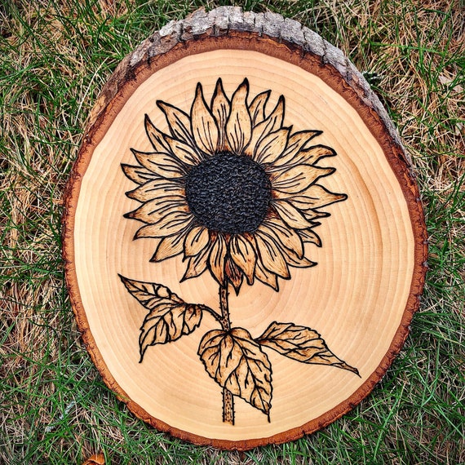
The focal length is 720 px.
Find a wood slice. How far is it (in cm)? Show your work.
Position in the image: (243, 232)
Endpoints: (230, 7), (253, 445)
Span in pixels = √((253 − 230)² + (445 − 7)²) = 439 px
Actual span ≈ 28.5 cm
Depth = focal length × actual span ÷ span in pixels = 720 × 28.5 ÷ 439 = 46.7 cm
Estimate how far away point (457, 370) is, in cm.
51.7
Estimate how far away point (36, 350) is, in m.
0.536
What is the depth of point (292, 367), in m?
0.481
